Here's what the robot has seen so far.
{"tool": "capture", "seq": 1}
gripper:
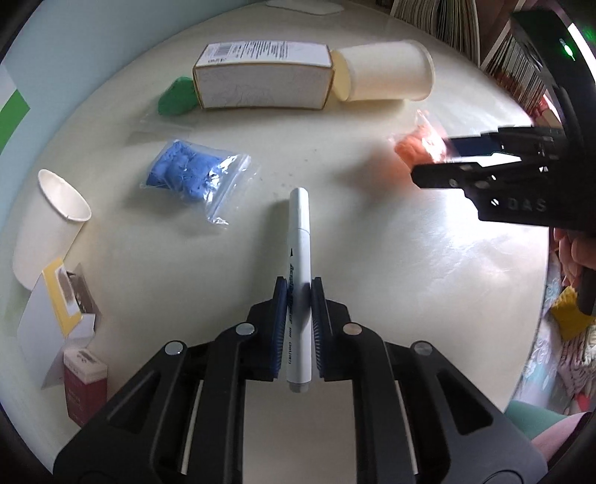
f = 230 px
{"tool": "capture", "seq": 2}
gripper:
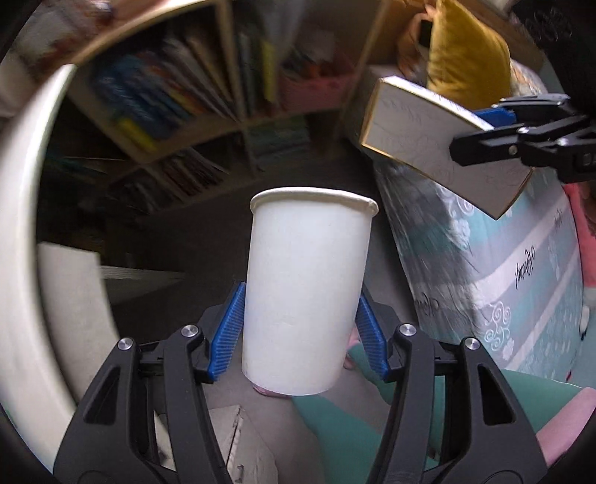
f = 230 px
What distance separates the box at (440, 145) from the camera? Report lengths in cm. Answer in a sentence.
The box at (440, 145) sits about 11.1 cm away.

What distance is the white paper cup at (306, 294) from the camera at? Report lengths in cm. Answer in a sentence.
Its depth is about 8.2 cm.

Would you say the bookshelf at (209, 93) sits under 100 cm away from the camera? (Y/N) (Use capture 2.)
Y.

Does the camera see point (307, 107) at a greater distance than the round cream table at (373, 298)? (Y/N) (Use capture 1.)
Y.

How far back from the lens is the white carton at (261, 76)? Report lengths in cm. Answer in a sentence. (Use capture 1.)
Its depth is about 15.3 cm.

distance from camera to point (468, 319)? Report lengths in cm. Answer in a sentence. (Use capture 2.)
It's 47.1 cm away.

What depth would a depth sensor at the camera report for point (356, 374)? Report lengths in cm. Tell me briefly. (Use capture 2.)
Around 79.4 cm.

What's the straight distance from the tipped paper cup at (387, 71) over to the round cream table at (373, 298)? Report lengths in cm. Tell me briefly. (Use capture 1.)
About 18.3 cm apart.

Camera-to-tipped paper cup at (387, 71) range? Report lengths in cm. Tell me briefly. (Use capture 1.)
Somewhere near 14.9 cm.

